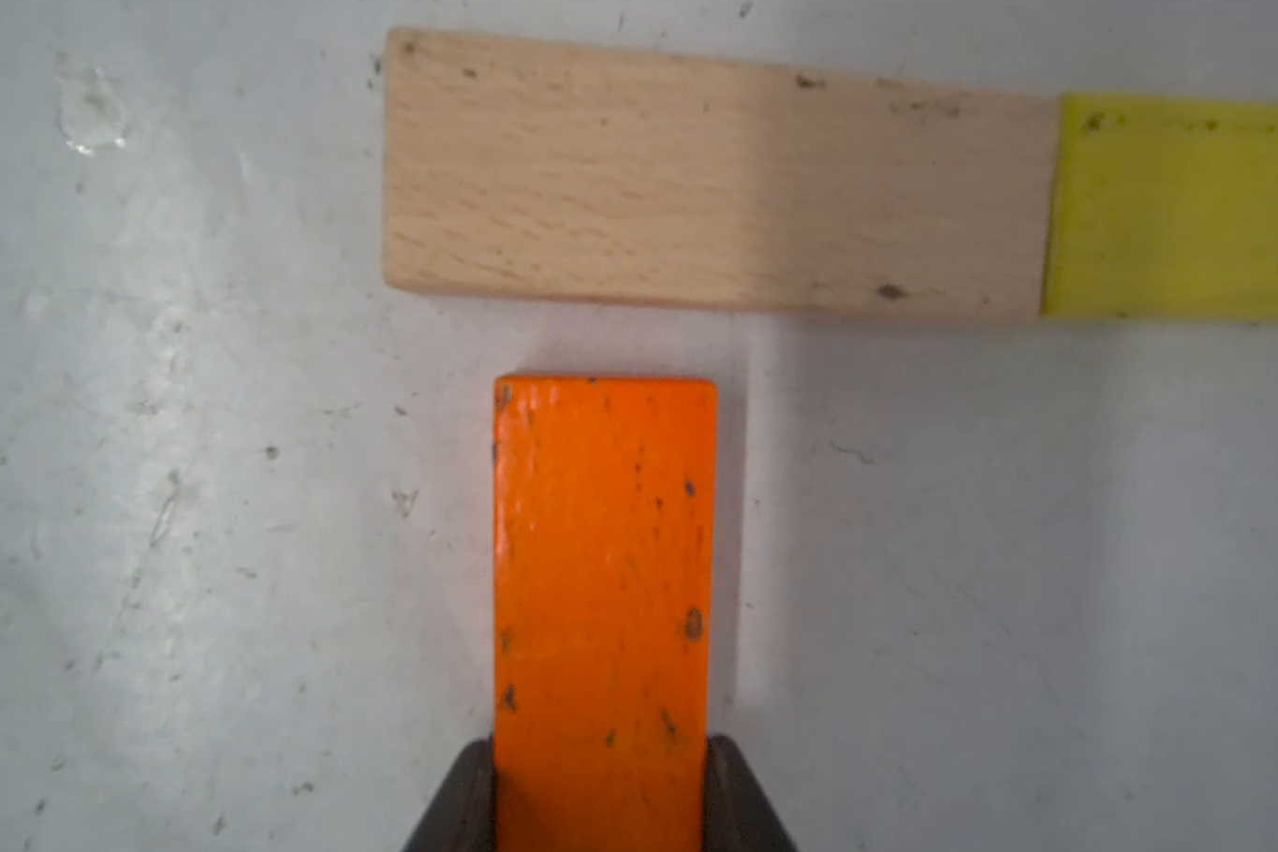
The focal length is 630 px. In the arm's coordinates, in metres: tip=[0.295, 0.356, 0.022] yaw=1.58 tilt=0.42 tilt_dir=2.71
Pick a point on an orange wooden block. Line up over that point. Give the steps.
Orange wooden block: at (606, 447)
Spot straight below the gripper: (600, 771)
Offset right in the image ~ -0.002 m
Offset up in the image ~ 0.048 m
Image right, in the arm's axes = (cos(yaw), sin(yaw)) = (cos(1.58), sin(1.58)) = (-0.009, 1.000)
Image up, in the arm's axes = (-sin(yaw), cos(yaw)) = (-1.000, -0.009)
Move = offset right * image right + offset up * image up = -0.002 * (-0.009, 1.000) + 0.048 * (-1.000, -0.009) = (-0.048, -0.002) m
Goal = tip + move = (0.295, 0.356) + (-0.048, -0.002) = (0.247, 0.354) m
Distance to move = sqrt((-0.048)**2 + (-0.002)**2) = 0.048 m
Lined up before the move (within 0.02 m)? 0.048 >= 0.02, so no
